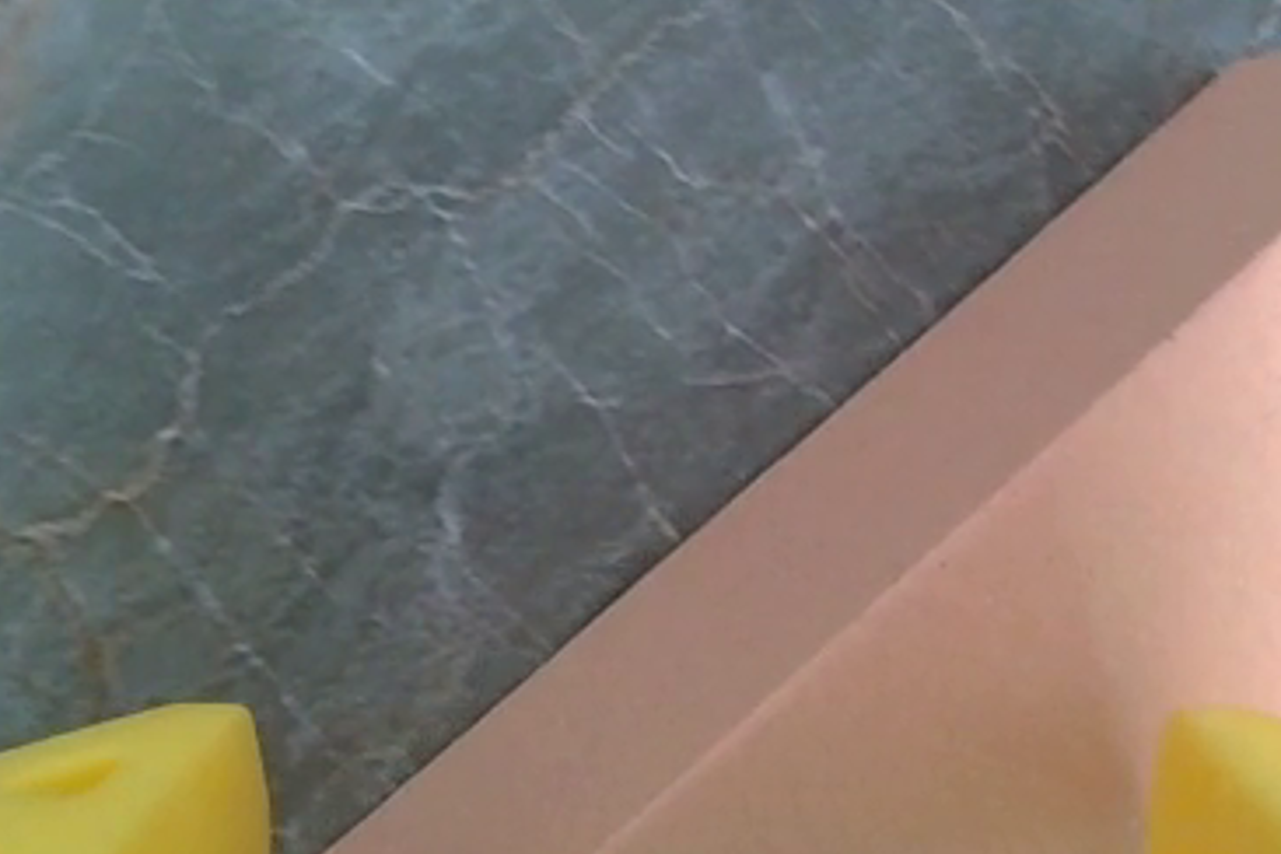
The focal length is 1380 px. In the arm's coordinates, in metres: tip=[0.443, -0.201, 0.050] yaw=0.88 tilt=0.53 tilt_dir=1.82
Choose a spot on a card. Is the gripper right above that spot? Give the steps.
Card: pixel (1160, 572)
Where the gripper would land: (703, 768)
Error right in the image ≈ 0.032 m
Error up in the image ≈ 0.012 m
Image right, in the arm's axes = (cos(yaw), sin(yaw)) = (cos(0.88), sin(0.88)) = (0.637, 0.771)
Image up, in the arm's axes = (-sin(yaw), cos(yaw)) = (-0.771, 0.637)
Move = error right · image right + error up · image up = 0.032 · (0.637, 0.771) + 0.012 · (-0.771, 0.637) = (0.011, 0.032) m
Target = tip + move = (0.443, -0.201) + (0.011, 0.032) = (0.454, -0.169) m
Distance to move = √(0.011² + 0.032²) = 0.034 m
Lined up (within 0.02 m)? 0.034 ≥ 0.02, so no
